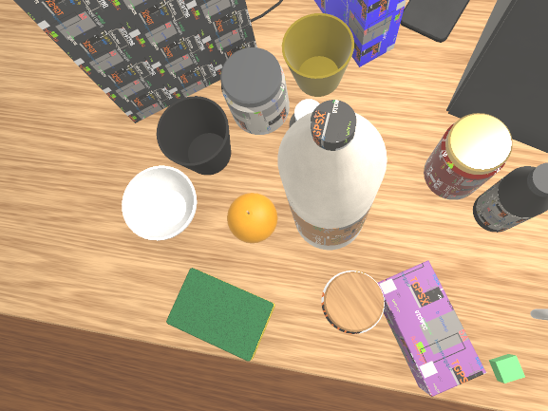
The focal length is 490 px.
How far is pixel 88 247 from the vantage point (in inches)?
25.31

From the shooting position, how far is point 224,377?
4.707 ft

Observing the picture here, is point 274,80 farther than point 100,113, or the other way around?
point 100,113

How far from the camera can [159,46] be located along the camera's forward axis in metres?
0.553

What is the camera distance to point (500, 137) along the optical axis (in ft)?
1.632

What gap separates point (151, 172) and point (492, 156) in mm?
400

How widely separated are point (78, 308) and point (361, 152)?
45.3 cm

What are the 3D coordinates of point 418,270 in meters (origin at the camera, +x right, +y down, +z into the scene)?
(0.155, 0.071, 0.524)

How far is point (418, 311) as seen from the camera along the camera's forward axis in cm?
51.4

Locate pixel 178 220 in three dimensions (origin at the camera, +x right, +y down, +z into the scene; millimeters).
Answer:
(-126, 20, 634)

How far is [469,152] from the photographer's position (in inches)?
19.58

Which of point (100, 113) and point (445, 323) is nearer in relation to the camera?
point (445, 323)

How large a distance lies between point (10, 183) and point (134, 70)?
0.262m

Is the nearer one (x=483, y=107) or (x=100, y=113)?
(x=483, y=107)

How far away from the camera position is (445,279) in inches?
23.15

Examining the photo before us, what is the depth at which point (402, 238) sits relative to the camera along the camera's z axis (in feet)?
1.982

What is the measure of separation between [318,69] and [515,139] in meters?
0.267
